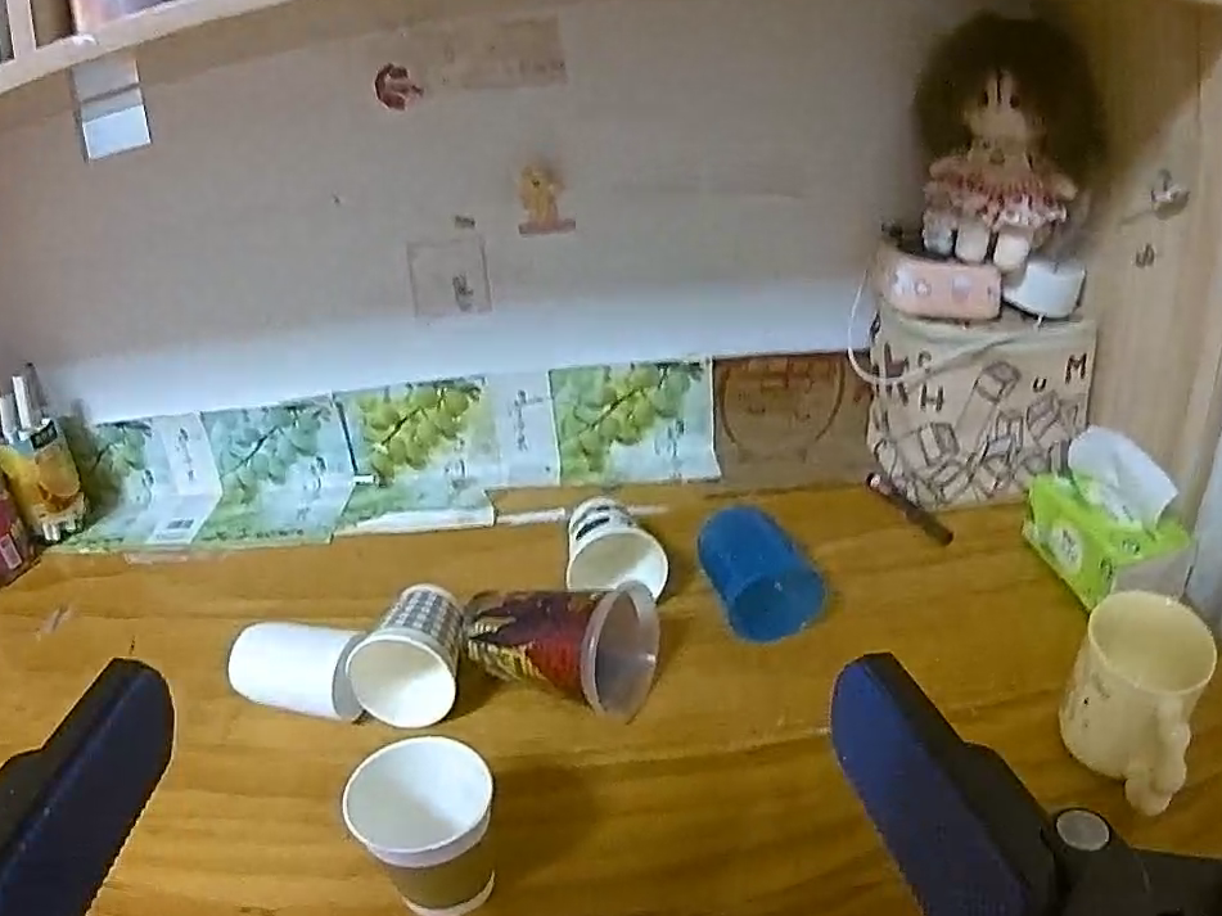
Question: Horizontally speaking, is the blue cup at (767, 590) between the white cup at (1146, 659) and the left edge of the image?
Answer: Yes

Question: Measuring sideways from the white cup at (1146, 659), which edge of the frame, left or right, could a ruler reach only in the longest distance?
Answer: Left

